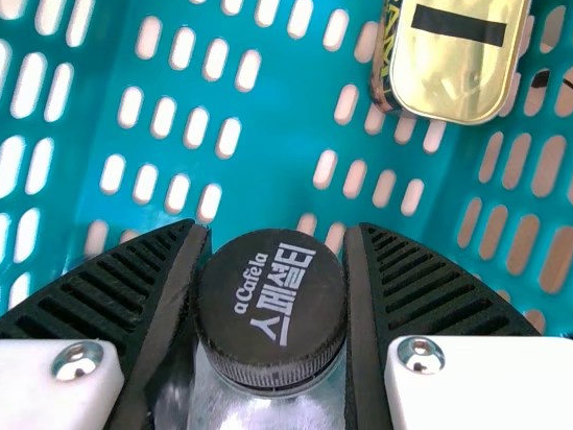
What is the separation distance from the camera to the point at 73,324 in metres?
0.084

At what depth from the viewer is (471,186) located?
0.670ft

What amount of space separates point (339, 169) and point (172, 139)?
93 millimetres

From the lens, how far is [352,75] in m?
0.218

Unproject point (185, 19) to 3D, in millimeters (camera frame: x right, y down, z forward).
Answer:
(-53, -102, 209)

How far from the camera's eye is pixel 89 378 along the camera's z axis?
0.211ft

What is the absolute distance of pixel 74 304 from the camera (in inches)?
3.39

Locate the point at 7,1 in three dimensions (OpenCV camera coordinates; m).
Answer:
(-0.095, -0.073, 0.139)

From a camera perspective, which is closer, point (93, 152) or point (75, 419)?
point (75, 419)

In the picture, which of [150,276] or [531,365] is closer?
[531,365]

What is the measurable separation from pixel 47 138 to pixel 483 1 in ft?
0.660

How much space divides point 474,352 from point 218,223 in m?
0.179

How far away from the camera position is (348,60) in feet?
0.709

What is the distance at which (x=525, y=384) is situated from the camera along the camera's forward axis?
61 mm

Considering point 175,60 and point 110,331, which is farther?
point 175,60

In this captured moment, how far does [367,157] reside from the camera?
0.227 meters

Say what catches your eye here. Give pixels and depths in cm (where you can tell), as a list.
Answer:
- bottle [268, 423]
- gold-topped can [458, 51]: 17.1 cm

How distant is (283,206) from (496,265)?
11.2 centimetres
